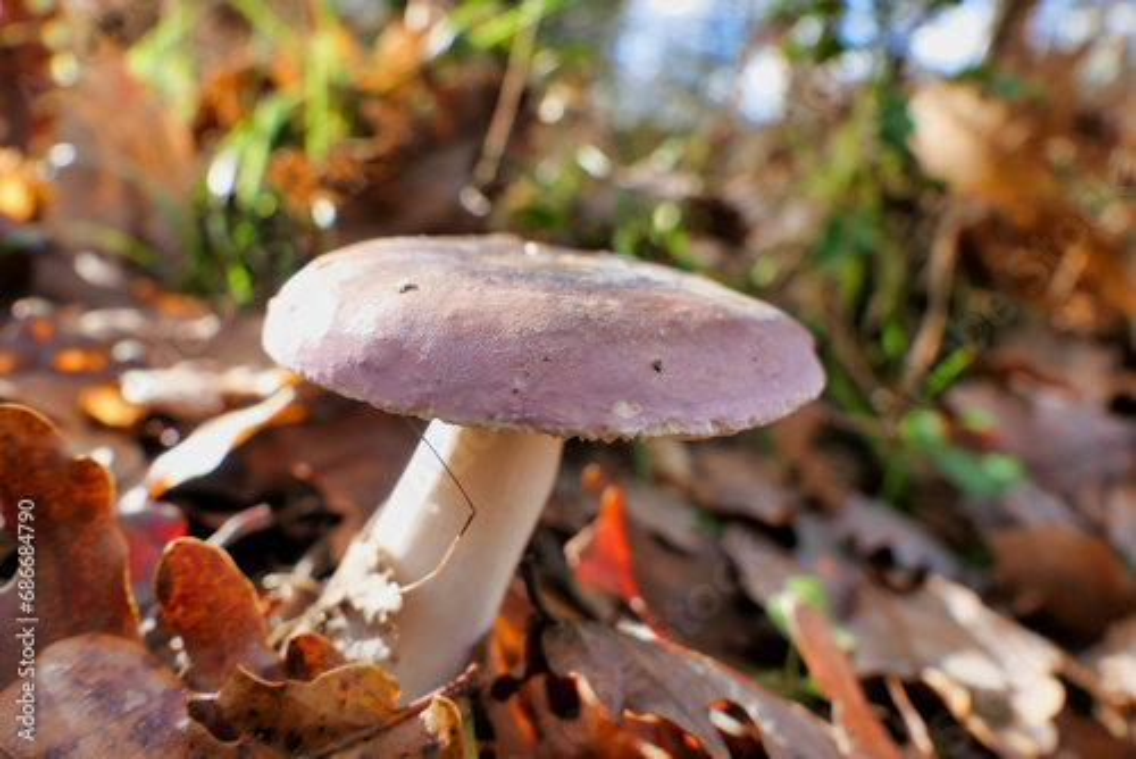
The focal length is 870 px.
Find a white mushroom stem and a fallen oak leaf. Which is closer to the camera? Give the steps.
White mushroom stem: at (432, 532), depth ≈ 14.9 cm
Fallen oak leaf: at (214, 441), depth ≈ 17.7 cm
Depths: 14.9 < 17.7
Answer: white mushroom stem
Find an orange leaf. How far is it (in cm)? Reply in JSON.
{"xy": [212, 612], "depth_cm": 13.2}
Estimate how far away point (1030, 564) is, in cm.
23.5
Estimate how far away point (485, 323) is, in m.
0.12
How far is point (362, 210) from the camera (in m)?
0.26
